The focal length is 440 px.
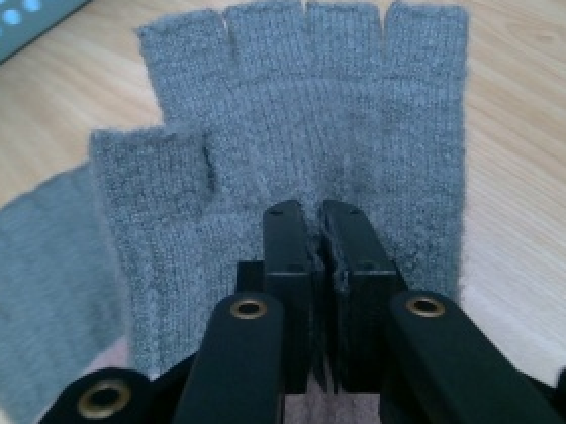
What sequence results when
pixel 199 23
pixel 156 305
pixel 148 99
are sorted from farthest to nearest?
pixel 148 99, pixel 199 23, pixel 156 305

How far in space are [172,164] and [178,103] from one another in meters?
0.019

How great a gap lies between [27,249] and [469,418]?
0.761ft

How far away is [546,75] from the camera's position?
25.5 centimetres

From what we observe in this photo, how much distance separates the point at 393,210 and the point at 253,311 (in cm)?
6.2

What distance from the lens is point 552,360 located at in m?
0.192

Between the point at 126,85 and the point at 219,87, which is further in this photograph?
the point at 126,85

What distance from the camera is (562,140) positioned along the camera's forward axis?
237 mm

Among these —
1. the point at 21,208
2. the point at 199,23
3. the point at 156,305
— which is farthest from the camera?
the point at 21,208

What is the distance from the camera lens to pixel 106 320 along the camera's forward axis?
0.206m

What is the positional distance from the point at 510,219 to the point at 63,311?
223 mm

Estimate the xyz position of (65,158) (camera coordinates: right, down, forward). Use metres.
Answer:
(-0.124, -0.031, 0.246)

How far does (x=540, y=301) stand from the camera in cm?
20.2

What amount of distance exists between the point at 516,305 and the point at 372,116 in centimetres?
13.2

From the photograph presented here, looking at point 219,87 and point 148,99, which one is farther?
point 148,99

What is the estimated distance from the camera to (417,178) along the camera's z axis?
0.122 meters

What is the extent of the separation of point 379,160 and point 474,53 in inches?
7.34

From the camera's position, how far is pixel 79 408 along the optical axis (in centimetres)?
5.3

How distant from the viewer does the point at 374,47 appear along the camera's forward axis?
0.127 metres

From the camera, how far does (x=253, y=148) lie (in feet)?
0.373

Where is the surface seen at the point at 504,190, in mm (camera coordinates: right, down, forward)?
(113, -11, 226)

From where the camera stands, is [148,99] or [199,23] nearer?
[199,23]

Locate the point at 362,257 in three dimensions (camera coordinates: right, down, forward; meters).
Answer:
(0.014, 0.008, 0.078)
